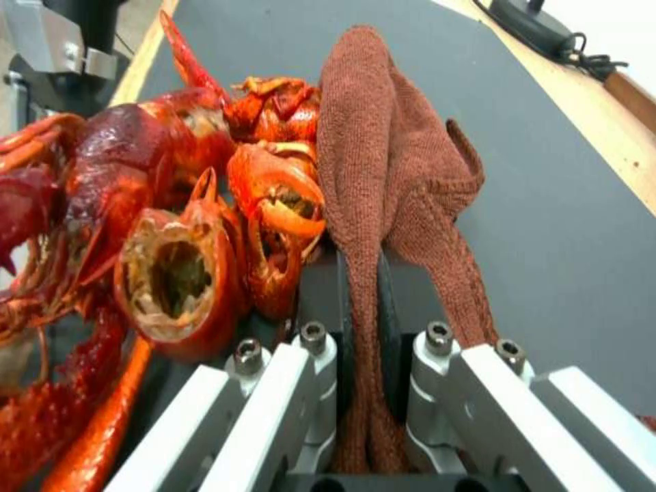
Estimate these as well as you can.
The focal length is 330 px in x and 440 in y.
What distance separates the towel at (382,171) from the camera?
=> 13.3 centimeters.
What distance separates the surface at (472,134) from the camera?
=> 26.7 centimeters.
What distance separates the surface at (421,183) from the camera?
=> 14.3 centimeters.
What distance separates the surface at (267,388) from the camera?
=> 7.1 centimeters.
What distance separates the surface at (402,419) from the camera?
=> 9.8 centimeters.
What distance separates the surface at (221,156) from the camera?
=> 14.6 centimeters.
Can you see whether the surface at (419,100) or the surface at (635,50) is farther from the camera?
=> The surface at (635,50).
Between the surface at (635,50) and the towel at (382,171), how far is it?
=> 66.6 centimeters.
